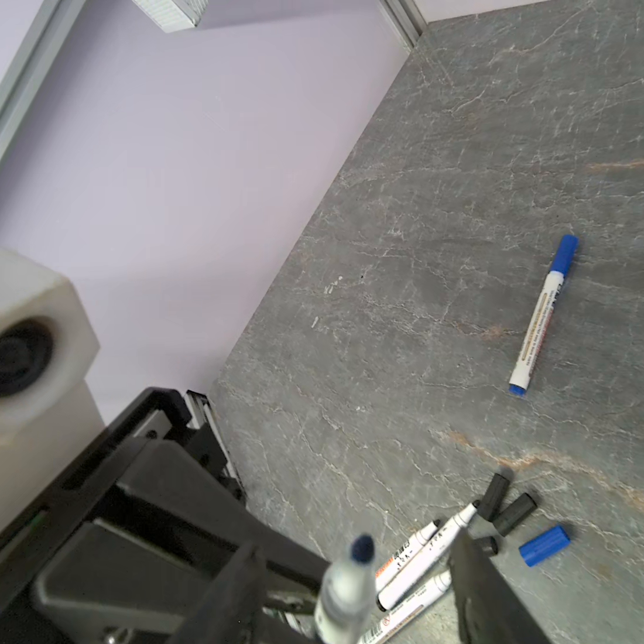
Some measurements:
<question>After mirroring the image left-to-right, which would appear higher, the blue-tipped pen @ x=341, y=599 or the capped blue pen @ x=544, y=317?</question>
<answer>the capped blue pen</answer>
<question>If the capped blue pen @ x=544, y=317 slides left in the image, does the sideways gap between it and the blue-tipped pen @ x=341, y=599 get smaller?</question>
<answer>yes</answer>
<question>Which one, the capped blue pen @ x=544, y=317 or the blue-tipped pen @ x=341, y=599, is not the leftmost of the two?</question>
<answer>the capped blue pen</answer>
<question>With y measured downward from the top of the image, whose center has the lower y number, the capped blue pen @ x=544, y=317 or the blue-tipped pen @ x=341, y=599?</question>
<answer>the capped blue pen</answer>
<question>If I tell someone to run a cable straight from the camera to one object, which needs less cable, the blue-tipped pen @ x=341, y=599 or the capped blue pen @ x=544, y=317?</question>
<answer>the blue-tipped pen</answer>
